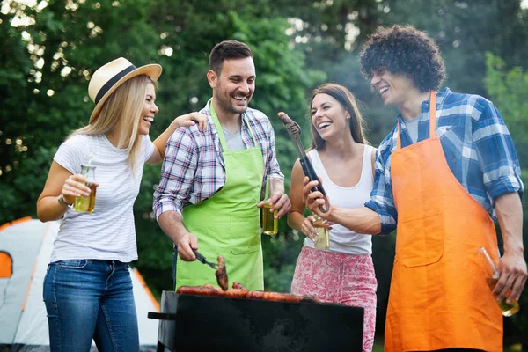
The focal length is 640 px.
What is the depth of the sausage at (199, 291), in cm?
283.2
